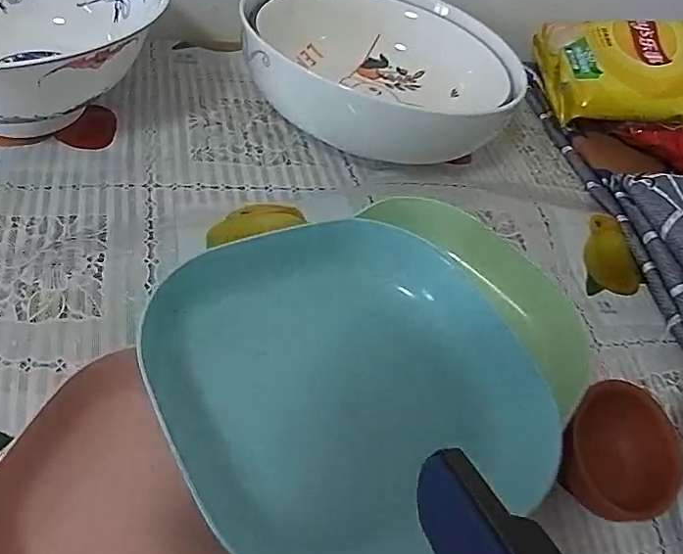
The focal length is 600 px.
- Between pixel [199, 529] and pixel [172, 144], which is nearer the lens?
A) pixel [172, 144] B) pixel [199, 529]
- B) pixel [199, 529]
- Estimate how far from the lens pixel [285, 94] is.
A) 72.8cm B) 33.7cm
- B) 33.7cm
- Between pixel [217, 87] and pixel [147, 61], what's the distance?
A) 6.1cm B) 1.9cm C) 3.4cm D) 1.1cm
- A) 6.1cm
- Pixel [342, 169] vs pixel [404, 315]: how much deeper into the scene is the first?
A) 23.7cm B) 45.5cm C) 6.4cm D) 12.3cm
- D) 12.3cm
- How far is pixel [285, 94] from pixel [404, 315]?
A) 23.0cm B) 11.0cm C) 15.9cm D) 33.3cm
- C) 15.9cm
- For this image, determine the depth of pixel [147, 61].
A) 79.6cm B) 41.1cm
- B) 41.1cm
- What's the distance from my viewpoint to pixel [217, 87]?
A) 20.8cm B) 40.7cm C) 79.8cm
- B) 40.7cm
